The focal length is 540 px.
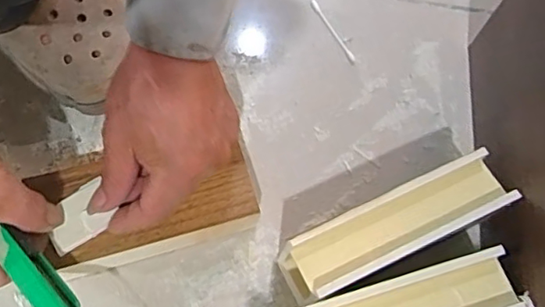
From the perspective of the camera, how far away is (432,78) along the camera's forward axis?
50.8 cm

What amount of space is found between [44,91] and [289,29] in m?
0.229

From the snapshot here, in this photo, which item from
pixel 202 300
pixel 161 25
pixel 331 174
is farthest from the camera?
pixel 331 174

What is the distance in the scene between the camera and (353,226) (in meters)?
0.394

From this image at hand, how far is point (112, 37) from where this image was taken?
43.7 centimetres

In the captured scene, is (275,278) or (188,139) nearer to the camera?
(188,139)

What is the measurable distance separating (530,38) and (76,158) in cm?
36.2

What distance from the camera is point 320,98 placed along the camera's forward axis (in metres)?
0.488

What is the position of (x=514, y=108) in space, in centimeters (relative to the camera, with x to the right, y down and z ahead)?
(18.2, -3.6, 43.2)

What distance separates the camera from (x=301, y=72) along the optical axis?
0.497 meters

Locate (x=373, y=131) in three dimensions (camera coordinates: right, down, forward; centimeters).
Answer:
(8.6, -2.1, 48.1)

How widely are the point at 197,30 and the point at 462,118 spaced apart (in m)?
0.279

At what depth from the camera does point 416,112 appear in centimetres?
49.4

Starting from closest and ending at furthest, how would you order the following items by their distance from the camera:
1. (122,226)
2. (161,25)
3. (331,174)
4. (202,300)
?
(161,25), (122,226), (202,300), (331,174)

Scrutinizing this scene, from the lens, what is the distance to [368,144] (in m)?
0.476

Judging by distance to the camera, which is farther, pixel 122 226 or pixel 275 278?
pixel 275 278

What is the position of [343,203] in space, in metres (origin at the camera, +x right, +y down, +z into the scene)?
(0.056, 0.038, 0.453)

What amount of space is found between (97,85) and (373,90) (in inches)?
9.52

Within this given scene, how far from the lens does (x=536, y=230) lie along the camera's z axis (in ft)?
1.268

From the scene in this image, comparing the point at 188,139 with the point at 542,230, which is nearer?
the point at 188,139

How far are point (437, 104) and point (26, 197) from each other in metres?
0.348

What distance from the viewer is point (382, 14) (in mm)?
529

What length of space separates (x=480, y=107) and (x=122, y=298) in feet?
1.105
